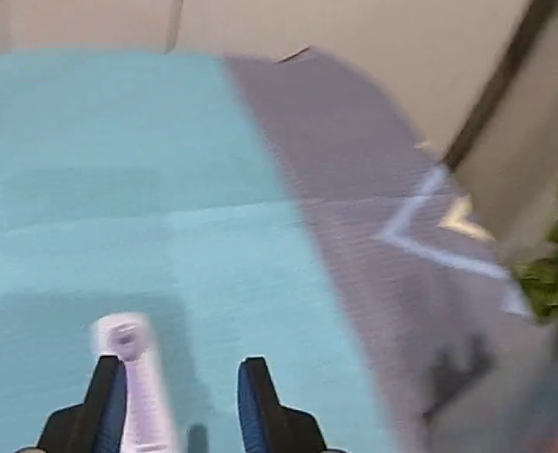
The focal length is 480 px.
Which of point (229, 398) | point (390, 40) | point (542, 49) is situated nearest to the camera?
point (229, 398)

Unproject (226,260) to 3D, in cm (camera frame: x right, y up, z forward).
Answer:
(-2.7, -1.8, 24.9)

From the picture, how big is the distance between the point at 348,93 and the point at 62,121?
9.88 inches

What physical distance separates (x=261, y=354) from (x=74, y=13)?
46.8 cm

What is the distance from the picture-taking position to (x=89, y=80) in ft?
1.060

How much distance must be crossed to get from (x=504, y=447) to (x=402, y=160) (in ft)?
0.792

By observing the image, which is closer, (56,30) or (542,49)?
(56,30)

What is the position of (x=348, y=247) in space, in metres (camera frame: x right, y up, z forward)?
(0.042, -0.012, 0.284)

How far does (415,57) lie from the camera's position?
0.678 metres

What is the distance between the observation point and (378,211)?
316 mm

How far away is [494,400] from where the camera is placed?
0.181 metres

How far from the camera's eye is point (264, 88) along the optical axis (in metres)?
0.381

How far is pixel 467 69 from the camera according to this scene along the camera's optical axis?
72.3 cm

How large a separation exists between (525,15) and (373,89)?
1.481ft

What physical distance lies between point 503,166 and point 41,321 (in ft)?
2.852

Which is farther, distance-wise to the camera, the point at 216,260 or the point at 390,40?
the point at 390,40

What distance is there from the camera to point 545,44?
2.306 ft

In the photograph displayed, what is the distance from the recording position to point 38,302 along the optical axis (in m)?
0.198

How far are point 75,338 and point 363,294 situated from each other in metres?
0.154

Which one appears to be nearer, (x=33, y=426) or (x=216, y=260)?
(x=33, y=426)

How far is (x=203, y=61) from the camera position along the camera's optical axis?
38.5 centimetres

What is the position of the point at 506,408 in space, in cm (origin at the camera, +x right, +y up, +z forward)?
(9.7, -7.2, 17.2)

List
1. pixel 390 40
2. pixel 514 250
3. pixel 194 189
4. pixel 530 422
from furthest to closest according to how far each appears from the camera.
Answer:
pixel 514 250 → pixel 390 40 → pixel 194 189 → pixel 530 422
